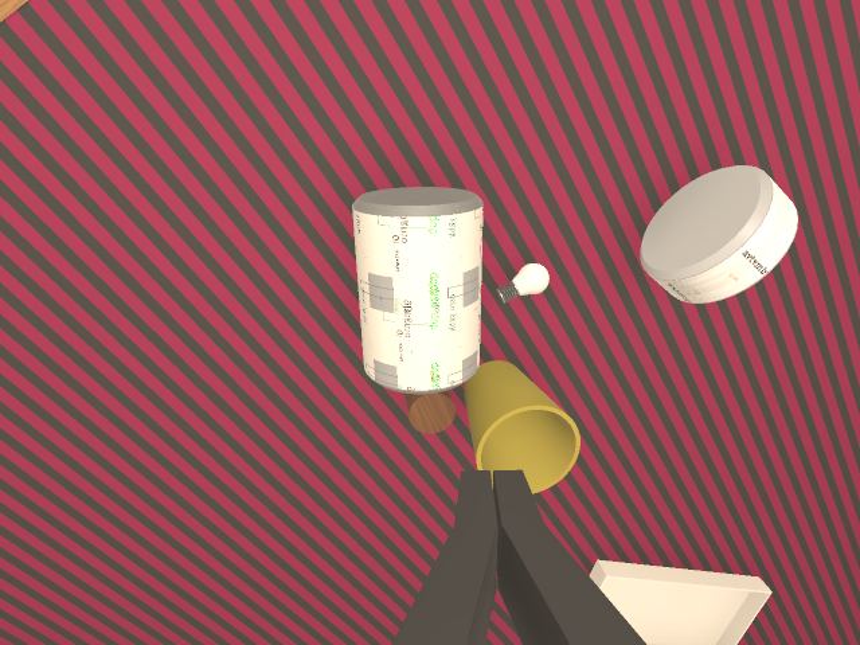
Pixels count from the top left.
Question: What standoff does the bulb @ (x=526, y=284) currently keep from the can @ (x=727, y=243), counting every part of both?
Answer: 6.1 centimetres

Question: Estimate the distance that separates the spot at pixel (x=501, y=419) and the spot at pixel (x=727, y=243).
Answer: 16.0 centimetres

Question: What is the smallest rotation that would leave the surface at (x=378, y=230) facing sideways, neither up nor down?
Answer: 47°

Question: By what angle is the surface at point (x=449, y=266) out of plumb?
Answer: 72°

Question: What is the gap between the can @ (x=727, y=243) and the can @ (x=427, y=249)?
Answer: 11.1 centimetres

